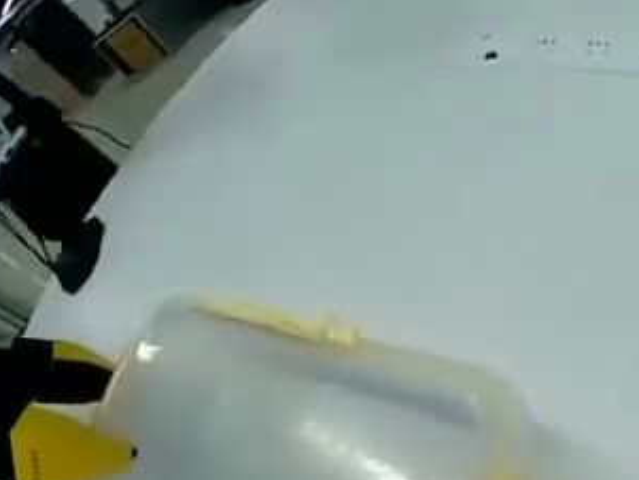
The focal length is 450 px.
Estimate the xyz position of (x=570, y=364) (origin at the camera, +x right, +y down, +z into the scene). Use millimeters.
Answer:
(105, 48, 160)

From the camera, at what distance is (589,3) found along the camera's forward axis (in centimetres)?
30.3

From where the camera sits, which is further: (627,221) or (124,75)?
(124,75)

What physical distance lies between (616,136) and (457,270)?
12.8cm

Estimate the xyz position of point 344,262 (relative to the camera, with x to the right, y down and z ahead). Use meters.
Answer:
(0.015, 0.013, 0.260)

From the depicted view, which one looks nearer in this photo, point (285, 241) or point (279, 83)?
point (285, 241)

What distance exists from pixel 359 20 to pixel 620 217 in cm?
39.0

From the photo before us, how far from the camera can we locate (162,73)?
3827 mm

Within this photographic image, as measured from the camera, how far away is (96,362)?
199 mm

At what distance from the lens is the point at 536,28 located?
310 mm

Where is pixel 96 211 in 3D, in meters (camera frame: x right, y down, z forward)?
(-0.303, -0.052, 0.559)

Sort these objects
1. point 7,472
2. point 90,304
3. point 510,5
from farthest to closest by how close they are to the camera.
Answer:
point 90,304 → point 510,5 → point 7,472

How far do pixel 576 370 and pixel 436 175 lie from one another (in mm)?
144

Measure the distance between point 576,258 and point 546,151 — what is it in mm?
76

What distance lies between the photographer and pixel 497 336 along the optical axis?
7.29 inches

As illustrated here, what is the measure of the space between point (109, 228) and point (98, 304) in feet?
0.406

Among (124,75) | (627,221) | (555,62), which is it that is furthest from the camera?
(124,75)

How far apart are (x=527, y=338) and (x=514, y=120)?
5.89 inches

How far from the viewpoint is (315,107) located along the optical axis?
0.389 m

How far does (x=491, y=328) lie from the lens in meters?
0.189

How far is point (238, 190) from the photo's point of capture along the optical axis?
370 millimetres

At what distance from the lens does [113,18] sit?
4.393 metres
